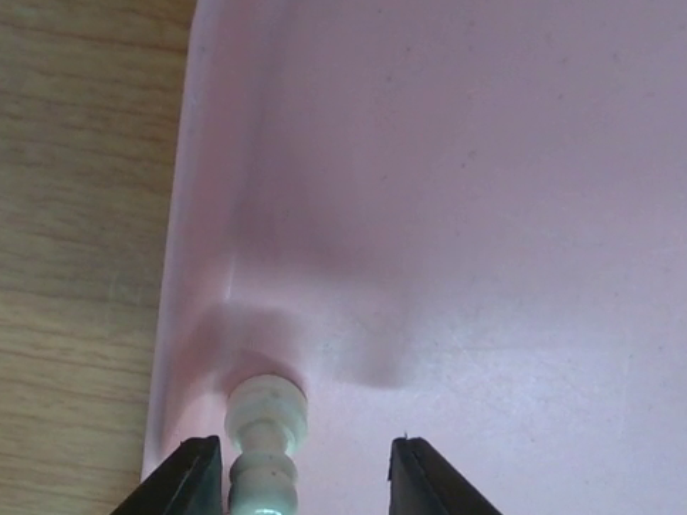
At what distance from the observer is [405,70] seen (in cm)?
8.4

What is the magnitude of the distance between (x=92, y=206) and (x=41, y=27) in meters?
0.029

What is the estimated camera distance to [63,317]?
0.101 m

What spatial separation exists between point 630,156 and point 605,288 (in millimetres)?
24

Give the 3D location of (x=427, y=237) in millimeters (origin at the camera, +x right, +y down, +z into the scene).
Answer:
(14, -3, 96)

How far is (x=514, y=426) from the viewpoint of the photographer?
0.374 feet

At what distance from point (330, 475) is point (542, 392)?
0.047 m

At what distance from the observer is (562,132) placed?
0.090 m

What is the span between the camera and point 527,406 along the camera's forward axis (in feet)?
0.368

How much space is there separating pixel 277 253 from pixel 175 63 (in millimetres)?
34

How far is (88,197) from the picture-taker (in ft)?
0.302

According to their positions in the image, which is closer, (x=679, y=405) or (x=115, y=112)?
(x=115, y=112)

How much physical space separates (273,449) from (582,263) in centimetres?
6.2

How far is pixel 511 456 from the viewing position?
11.7 centimetres

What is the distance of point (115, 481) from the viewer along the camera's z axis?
4.67 inches

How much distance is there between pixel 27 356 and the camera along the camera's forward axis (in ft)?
0.342

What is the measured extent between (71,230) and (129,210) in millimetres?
11

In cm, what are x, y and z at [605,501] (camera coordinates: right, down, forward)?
(5.8, 5.4, 12.4)

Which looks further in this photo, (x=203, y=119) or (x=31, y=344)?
(x=31, y=344)

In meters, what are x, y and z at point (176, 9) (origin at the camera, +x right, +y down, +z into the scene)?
(-0.025, -0.037, 0.081)
